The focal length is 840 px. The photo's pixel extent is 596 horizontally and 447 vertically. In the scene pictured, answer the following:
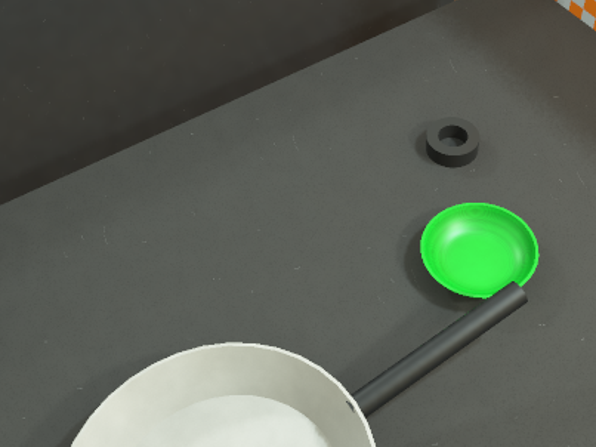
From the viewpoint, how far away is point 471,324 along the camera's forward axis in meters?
0.681

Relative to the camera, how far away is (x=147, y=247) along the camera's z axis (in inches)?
33.10

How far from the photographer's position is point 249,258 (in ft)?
2.700

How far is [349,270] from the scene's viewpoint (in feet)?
2.640

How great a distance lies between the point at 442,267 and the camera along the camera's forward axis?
791 mm

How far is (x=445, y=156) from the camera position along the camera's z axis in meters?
0.864

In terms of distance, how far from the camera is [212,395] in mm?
729

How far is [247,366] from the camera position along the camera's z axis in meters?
0.718
